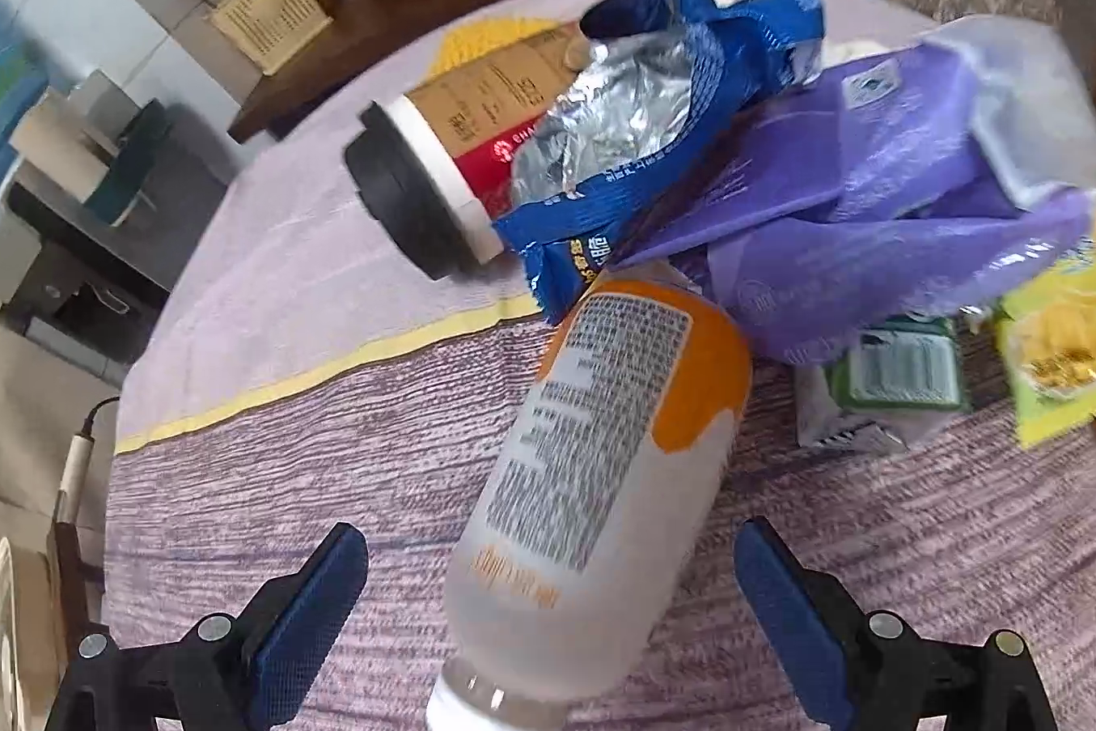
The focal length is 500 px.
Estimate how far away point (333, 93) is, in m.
0.517
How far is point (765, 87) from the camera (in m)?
0.109
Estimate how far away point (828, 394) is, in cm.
11.1
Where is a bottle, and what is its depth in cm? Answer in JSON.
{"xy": [598, 485], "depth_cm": 11.0}
